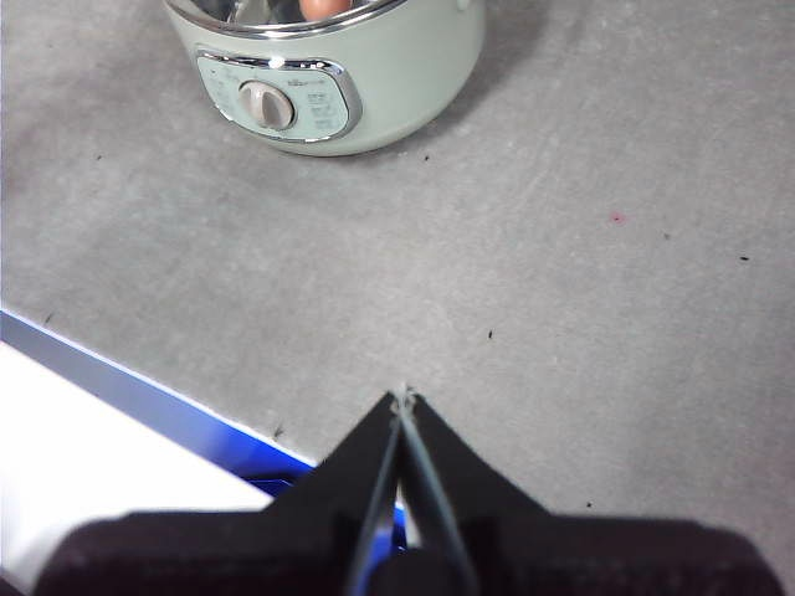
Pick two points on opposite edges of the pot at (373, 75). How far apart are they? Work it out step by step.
Physical size ≈ 20.5 cm
Edge pixels: (200, 78), (468, 78)
Size in the image = 468 − 200 = 268 px
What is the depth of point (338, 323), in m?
0.41
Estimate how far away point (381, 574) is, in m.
0.07
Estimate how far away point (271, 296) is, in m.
0.43
